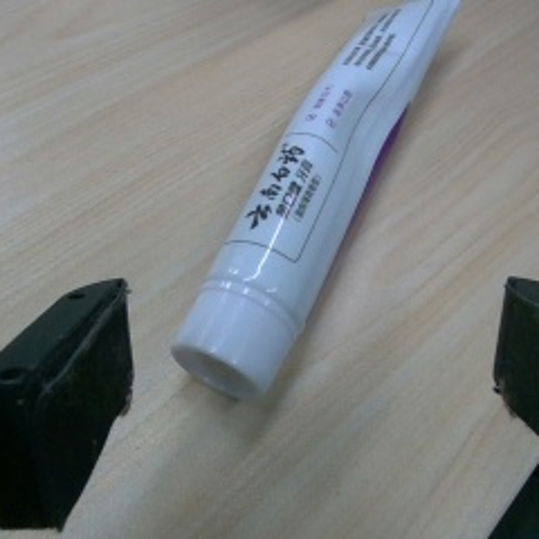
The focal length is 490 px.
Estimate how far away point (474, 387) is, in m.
0.140
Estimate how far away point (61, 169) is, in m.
0.172
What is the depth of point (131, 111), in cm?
19.1
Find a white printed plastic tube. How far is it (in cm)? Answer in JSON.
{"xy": [241, 329], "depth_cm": 11.5}
